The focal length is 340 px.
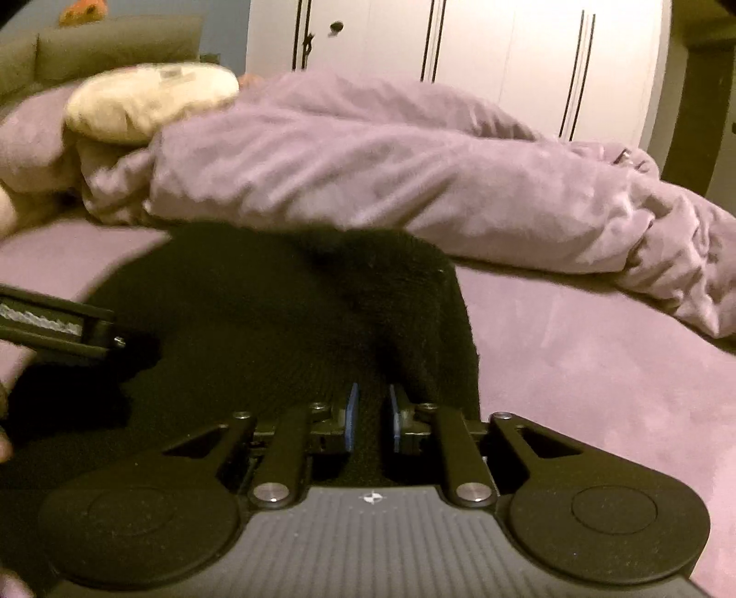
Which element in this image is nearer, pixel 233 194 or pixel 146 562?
pixel 146 562

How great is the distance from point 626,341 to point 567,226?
5.37 inches

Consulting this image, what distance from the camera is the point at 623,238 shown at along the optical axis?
313 millimetres

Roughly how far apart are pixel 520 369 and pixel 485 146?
0.255 m

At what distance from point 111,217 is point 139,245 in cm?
11.9

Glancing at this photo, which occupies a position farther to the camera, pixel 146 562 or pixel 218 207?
pixel 218 207

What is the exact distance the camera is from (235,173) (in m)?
0.341

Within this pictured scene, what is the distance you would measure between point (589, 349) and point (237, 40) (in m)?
2.417

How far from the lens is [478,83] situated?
142.1cm

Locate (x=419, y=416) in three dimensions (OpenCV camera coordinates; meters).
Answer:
(0.013, 0.030, 0.098)

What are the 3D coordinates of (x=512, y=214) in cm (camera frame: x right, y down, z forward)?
(14.1, -10.3, 32.1)

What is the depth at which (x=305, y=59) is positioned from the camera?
1.593 m

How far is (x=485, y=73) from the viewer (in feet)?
4.500

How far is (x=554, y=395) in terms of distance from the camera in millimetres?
226

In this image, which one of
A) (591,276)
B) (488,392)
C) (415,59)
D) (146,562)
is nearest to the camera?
(146,562)

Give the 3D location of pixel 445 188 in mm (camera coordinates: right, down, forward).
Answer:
(71, -128, 326)

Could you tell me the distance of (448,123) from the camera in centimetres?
55.0

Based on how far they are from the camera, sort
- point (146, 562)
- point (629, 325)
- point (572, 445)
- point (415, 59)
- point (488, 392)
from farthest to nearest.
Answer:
point (415, 59)
point (629, 325)
point (488, 392)
point (572, 445)
point (146, 562)

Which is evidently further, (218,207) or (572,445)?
(218,207)

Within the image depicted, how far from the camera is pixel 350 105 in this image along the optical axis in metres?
0.551

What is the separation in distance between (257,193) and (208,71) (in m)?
0.301

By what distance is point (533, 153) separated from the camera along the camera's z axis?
13.19 inches
